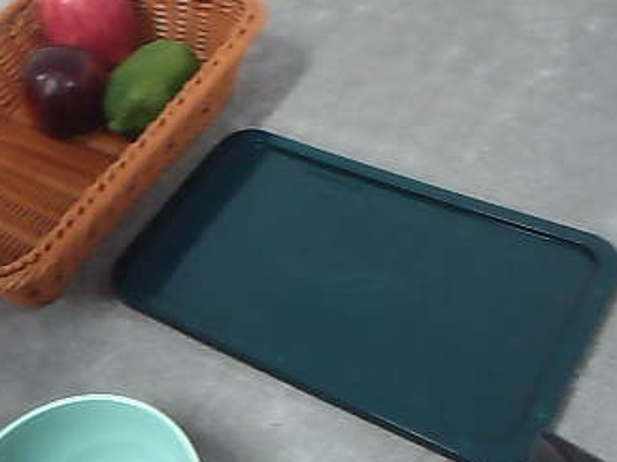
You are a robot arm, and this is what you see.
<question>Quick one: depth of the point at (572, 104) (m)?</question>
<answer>Roughly 0.592 metres</answer>
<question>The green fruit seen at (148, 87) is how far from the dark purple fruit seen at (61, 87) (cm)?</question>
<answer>Roughly 6.0 centimetres</answer>
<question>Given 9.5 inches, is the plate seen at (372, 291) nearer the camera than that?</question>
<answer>No</answer>
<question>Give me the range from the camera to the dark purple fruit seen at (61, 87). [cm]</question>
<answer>Roughly 55.9 centimetres</answer>
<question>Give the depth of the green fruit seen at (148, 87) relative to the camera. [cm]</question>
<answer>Roughly 55.3 centimetres</answer>
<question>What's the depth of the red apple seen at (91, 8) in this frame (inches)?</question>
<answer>Roughly 23.4 inches</answer>
